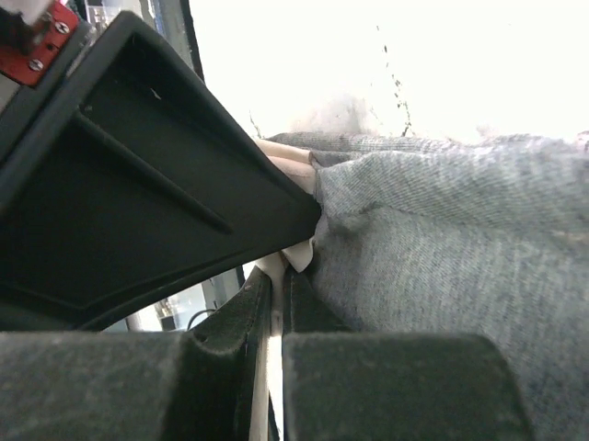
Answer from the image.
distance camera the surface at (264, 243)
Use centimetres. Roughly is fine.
10 cm
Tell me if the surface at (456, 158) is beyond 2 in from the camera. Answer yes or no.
yes
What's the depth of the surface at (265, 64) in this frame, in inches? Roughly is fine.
6 in
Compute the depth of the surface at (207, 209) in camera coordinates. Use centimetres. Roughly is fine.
9 cm
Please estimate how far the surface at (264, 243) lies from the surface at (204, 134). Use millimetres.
34 mm
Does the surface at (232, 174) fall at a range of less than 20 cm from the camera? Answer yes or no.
yes
